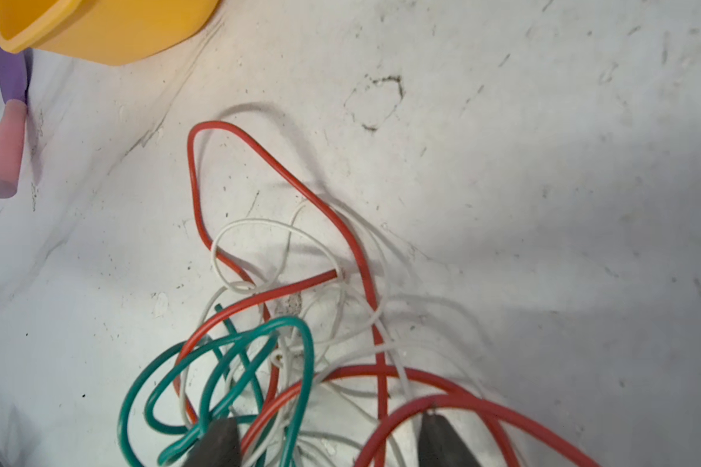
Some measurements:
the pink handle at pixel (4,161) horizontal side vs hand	Left
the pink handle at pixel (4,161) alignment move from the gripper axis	Left by 0.28 meters and down by 0.03 meters
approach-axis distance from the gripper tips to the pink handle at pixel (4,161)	0.27 meters
